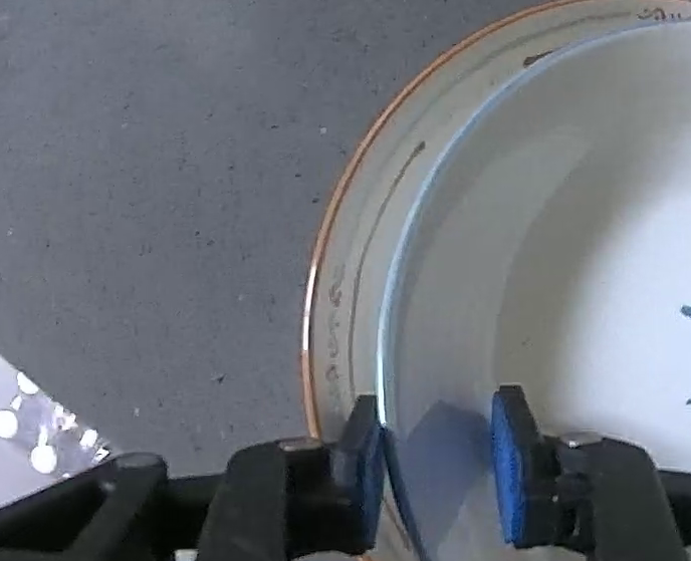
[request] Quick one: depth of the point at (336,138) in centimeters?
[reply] 22.3
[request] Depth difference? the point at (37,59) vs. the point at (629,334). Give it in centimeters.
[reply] 6.1
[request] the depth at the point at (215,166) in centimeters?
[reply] 22.1
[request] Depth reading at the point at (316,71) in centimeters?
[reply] 22.9
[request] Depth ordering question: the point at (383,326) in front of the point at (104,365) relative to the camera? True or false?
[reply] True
